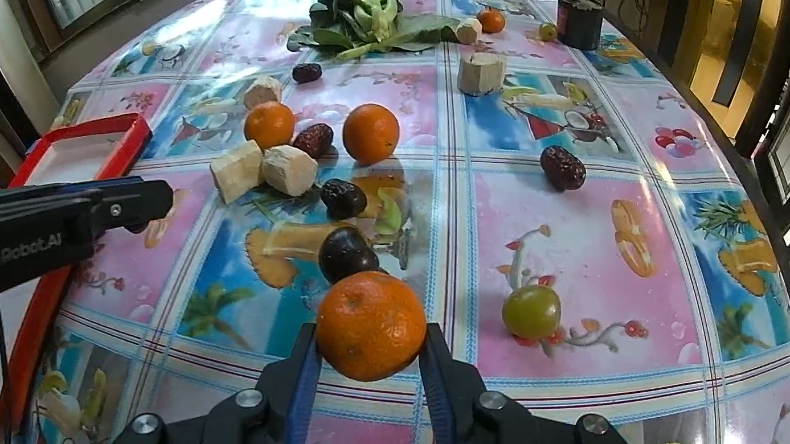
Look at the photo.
Q: Which way, rightward or leftward in the camera's view, must the green fruit located at (531,312) be slid to knock into the orange located at (370,329)?
1) rightward
2) leftward
A: 2
Q: Would you be wrong to say the green fruit located at (531,312) is in neither the centre nor the left of the picture?
1) yes
2) no
A: 2
